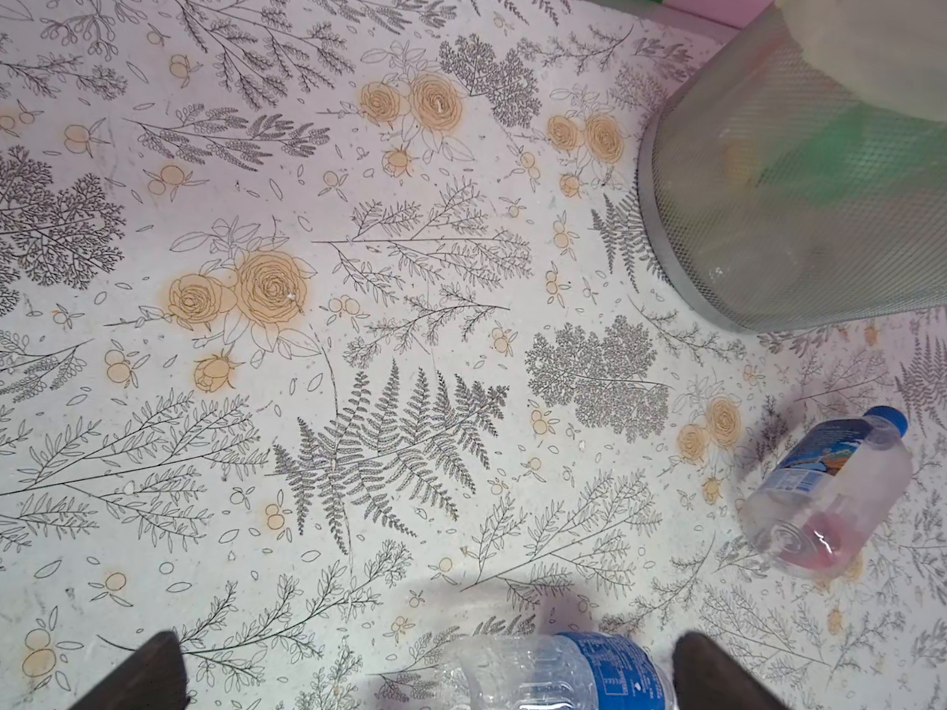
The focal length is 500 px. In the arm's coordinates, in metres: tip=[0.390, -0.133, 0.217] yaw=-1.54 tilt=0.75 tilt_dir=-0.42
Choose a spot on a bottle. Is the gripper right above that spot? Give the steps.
Bottle: at (841, 478)
Where the gripper would land: (303, 533)
Error right in the picture ≈ 0.379 m
Error up in the picture ≈ 0.023 m
Picture right, in the arm's axes = (cos(yaw), sin(yaw)) = (cos(-1.54), sin(-1.54)) = (0.031, -1.000)
Picture up, in the arm's axes = (-sin(yaw), cos(yaw)) = (1.000, 0.031)
Move = error right × picture right + error up × picture up = 0.379 × (0.031, -1.000) + 0.023 × (1.000, 0.031) = (0.035, -0.378) m
Target = tip + move = (0.390, -0.133) + (0.035, -0.378) = (0.425, -0.511) m
Distance to move = √(0.035² + (-0.378)²) = 0.380 m
Lined up (within 0.02 m)? 0.380 ≥ 0.02, so no
